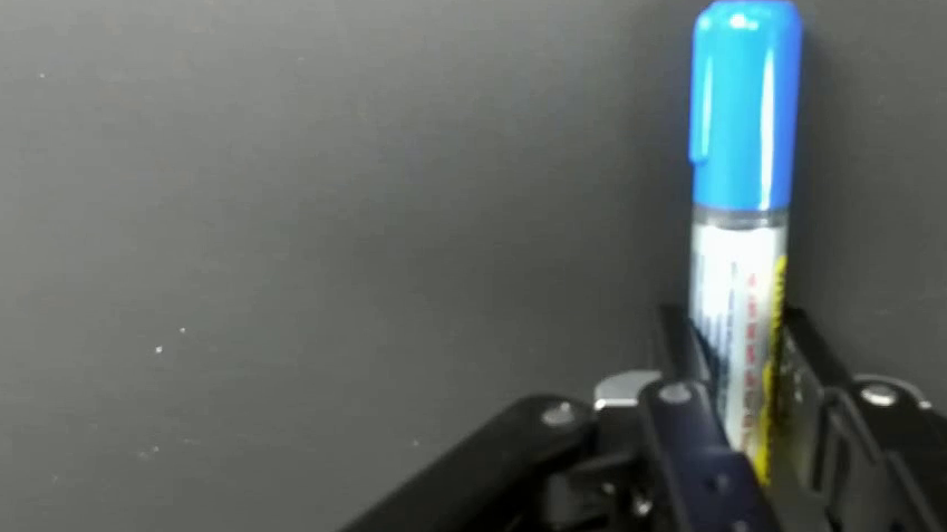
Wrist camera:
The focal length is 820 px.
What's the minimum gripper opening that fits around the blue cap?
roughly 1.8 cm
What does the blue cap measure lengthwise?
roughly 3.6 cm
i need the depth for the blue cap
roughly 14.0 cm
